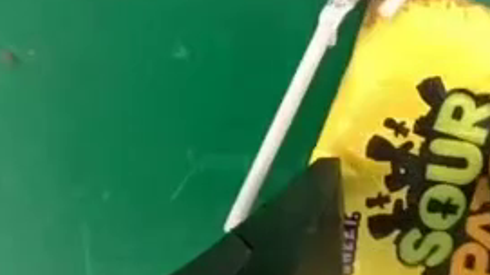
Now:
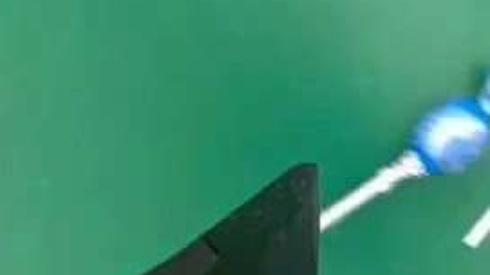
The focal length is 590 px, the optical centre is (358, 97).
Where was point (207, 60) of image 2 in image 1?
out of view
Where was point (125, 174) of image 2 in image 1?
out of view
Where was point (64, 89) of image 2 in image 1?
out of view
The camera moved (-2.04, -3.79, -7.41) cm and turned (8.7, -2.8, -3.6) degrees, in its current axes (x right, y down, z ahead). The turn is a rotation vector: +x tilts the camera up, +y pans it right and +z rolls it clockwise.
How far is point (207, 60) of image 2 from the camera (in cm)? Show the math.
Match in image 1: out of view, so can't triangulate
Estimated depth ≈ 18.5 cm
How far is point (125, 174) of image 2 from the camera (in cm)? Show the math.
Match in image 1: out of view, so can't triangulate
Estimated depth ≈ 18.4 cm
